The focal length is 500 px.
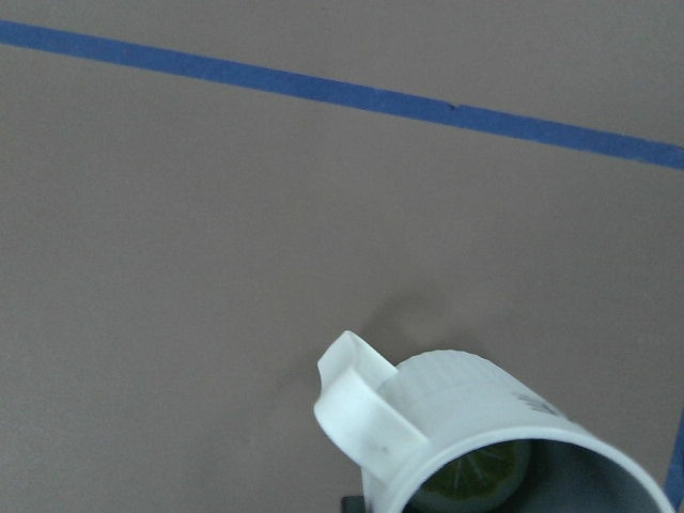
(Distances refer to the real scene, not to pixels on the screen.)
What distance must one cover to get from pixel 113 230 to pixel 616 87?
22.7cm

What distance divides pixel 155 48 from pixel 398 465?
0.192m

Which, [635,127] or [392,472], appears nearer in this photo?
[392,472]

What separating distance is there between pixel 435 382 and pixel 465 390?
1.2 cm

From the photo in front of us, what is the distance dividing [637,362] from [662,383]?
0.049ft

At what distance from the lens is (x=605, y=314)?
22.0cm

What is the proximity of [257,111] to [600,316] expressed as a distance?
0.577 feet

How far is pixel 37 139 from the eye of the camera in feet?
0.711

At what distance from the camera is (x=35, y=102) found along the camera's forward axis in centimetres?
21.6

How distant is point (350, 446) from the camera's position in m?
0.143

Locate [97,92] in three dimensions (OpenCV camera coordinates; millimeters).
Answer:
(-106, -73, 215)

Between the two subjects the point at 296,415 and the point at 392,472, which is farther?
the point at 296,415

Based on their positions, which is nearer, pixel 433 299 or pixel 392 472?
pixel 392 472

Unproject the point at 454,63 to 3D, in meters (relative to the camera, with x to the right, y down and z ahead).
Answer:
(0.048, -0.084, 0.214)

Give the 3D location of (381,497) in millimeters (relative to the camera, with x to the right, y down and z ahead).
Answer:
(11, 68, 141)

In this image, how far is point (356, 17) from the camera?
21.3cm

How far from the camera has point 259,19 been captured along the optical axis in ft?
0.698

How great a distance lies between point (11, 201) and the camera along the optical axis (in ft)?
0.717

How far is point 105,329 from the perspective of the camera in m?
0.222

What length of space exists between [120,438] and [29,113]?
14.9 centimetres

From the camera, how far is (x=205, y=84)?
8.46 inches
